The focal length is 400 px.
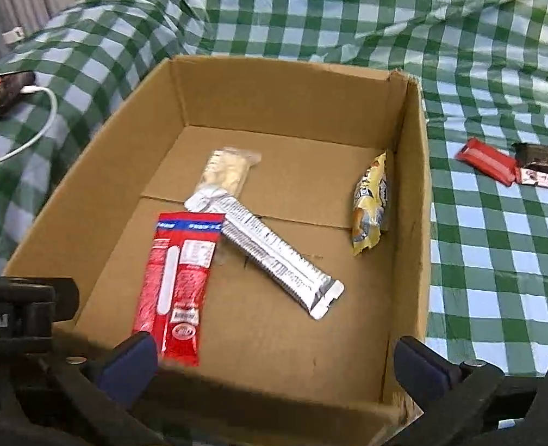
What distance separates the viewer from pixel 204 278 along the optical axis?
1.075 ft

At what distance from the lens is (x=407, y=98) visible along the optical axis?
0.397 meters

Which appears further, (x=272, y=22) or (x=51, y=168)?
(x=272, y=22)

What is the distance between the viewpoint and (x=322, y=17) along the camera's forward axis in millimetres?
626

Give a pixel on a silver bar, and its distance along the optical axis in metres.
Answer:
[274,254], 0.342 metres

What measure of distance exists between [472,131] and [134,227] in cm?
45.7

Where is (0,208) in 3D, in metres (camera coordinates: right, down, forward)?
(-0.260, -0.017, 0.325)

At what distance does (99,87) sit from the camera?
45.9 centimetres

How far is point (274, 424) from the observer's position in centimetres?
22.5

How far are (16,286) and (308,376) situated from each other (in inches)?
9.15

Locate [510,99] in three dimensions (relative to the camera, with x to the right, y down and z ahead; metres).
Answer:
(0.387, -0.207, 0.568)

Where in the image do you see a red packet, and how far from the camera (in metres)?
[179,281], 0.325 metres

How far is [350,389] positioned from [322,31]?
563mm

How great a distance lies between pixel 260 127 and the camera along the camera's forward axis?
0.482m

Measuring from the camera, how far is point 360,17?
0.610 m

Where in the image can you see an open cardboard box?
(410, 232)

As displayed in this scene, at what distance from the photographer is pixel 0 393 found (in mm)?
69

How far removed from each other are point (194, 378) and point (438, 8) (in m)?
0.624

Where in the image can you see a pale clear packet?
[228, 170]

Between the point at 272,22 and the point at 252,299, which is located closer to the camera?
the point at 252,299

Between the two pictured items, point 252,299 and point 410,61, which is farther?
point 410,61

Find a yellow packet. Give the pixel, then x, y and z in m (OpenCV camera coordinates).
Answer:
(369, 205), at (0.087, -0.016, 0.364)
